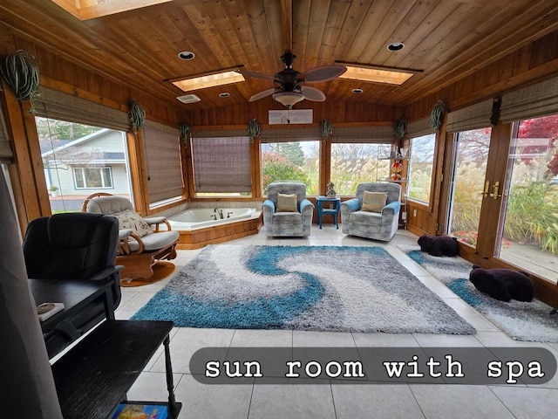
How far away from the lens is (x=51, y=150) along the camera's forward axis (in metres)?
2.71

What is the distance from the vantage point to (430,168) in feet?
14.7

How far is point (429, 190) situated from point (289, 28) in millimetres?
3440

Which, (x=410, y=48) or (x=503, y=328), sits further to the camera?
(x=410, y=48)

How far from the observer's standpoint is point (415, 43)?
275 cm

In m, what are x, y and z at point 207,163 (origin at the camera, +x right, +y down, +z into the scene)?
(-1.54, -0.99, 5.69)

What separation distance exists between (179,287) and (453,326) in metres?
2.58

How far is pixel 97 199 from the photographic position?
9.48 ft

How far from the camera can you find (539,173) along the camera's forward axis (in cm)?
257

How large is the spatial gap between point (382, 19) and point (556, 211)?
2.39 meters

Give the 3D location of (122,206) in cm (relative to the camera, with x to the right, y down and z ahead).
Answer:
(-190, -4, 318)

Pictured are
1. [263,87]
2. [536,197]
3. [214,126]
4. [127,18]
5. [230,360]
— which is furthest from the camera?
[214,126]

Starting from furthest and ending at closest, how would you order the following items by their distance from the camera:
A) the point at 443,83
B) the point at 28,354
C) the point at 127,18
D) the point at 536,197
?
1. the point at 443,83
2. the point at 536,197
3. the point at 127,18
4. the point at 28,354

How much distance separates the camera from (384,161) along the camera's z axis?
552cm

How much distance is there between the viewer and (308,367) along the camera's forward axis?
5.77 feet

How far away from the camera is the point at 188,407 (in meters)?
1.50

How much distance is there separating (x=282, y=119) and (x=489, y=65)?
332cm

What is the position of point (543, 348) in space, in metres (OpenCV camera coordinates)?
(1.91, 1.00, 1.89)

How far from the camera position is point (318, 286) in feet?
9.13

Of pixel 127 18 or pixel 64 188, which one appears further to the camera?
pixel 64 188

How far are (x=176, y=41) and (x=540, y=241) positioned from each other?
13.5 feet

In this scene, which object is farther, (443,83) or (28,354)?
(443,83)

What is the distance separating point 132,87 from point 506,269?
5.17 meters
